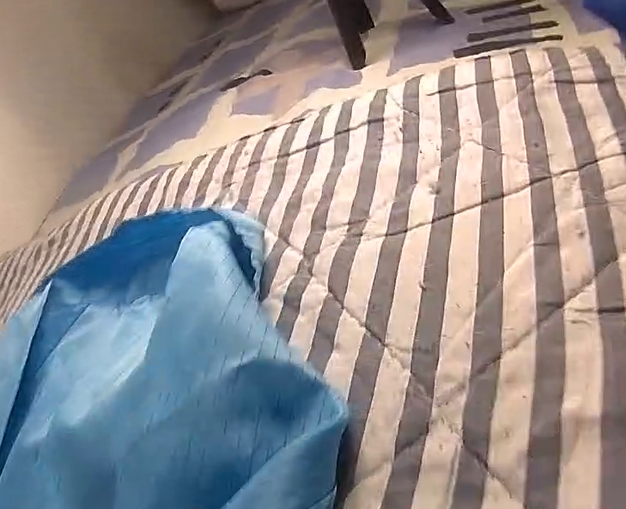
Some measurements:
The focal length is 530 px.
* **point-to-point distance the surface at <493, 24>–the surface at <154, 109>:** 477 mm.
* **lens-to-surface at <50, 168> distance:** 673 mm.
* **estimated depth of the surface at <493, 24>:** 394 mm.
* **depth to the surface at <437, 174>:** 251 mm.
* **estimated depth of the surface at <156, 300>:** 283 mm.
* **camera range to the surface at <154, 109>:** 703 mm.
